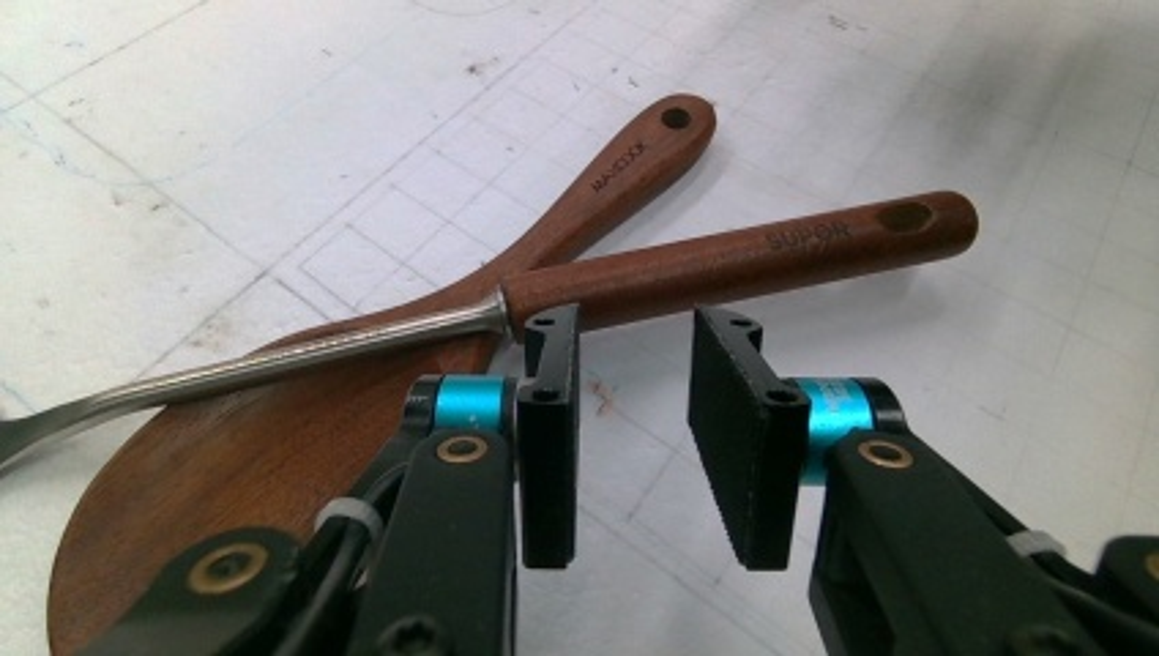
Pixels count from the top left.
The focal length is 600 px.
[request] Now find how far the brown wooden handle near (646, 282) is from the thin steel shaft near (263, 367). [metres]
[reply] 0.095 m.
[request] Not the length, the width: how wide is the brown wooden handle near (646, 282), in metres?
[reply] 0.016 m.
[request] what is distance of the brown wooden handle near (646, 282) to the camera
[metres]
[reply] 0.139 m.
